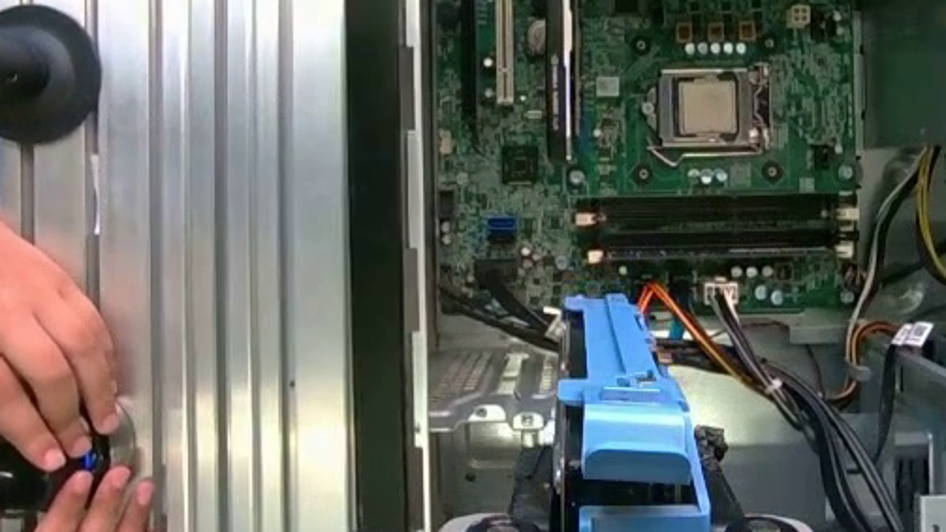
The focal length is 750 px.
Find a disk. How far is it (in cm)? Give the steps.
Location: (629, 425)
Opposite edges: (563, 461), (700, 461)
Apparent span = 700 - 563 = 137 px
Physical span ≈ 2.3 cm
Depth = focal length · physical span / apparent span = 750 · 2.3 / 137 = 12.6 cm
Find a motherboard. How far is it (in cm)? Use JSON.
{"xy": [668, 87], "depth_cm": 42.6}
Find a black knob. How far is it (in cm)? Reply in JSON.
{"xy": [10, 478], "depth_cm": 39.6}
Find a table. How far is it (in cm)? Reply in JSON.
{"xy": [237, 200], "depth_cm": 45.0}
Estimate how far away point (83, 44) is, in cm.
44.4
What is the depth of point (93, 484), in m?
0.421
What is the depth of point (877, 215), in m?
0.429
